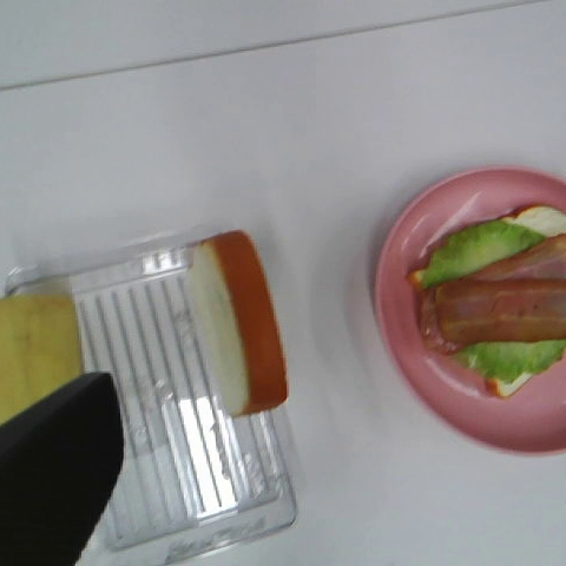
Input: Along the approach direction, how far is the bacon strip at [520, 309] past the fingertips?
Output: around 26.5 centimeters
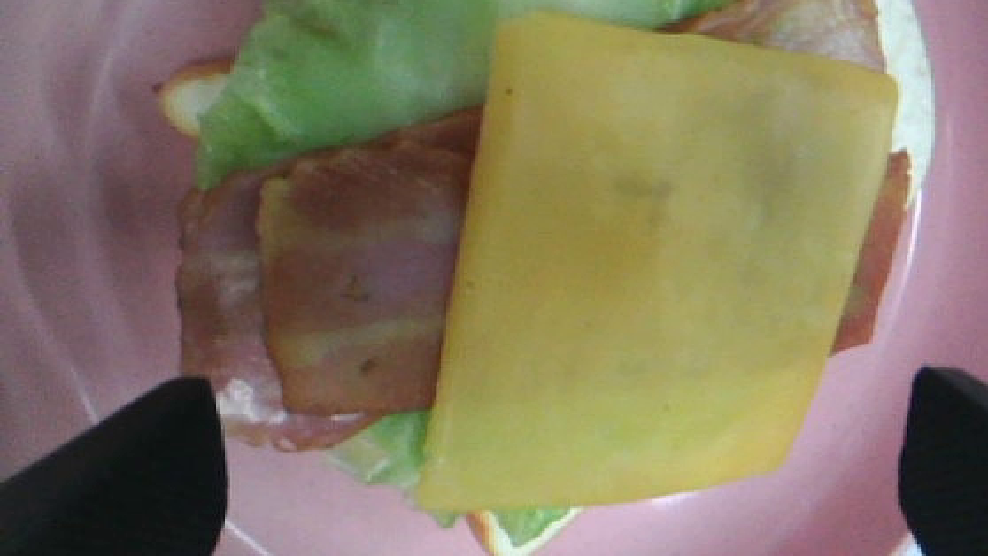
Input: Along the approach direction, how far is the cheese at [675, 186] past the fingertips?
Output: around 4.0 centimeters
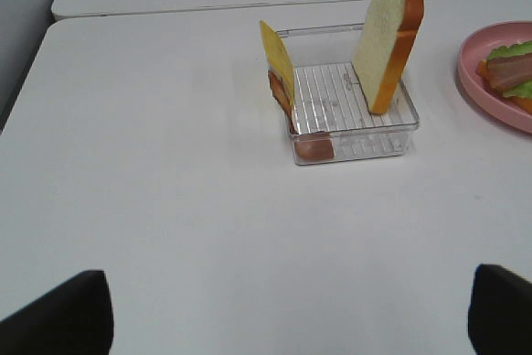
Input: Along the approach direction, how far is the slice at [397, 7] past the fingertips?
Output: around 39.0 centimeters
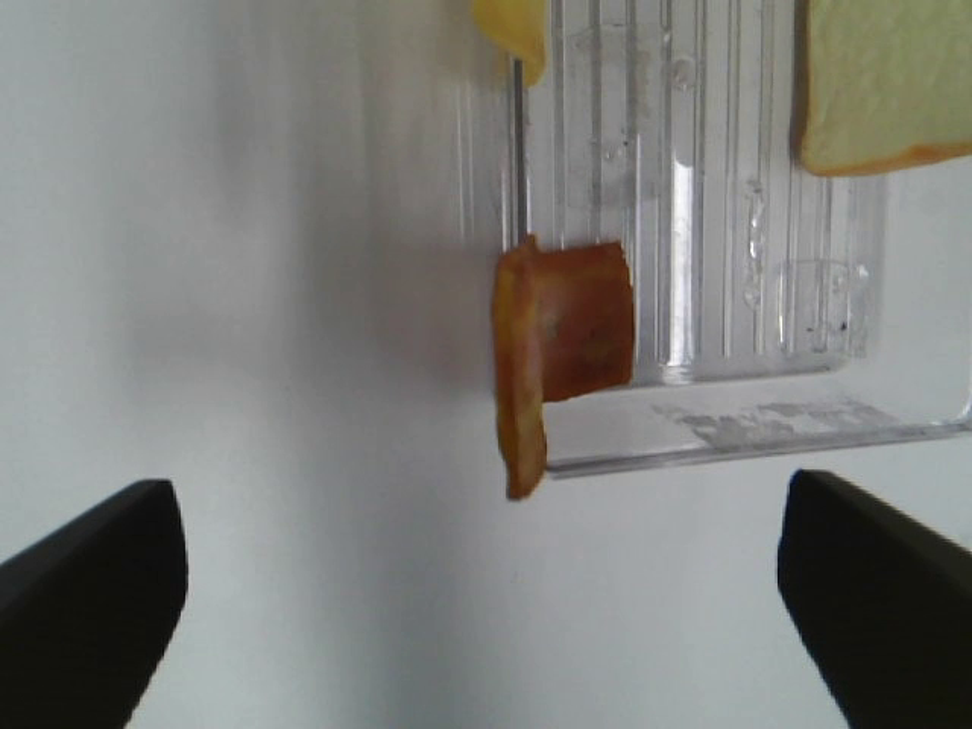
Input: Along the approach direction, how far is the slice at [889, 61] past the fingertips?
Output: around 10.6 centimeters
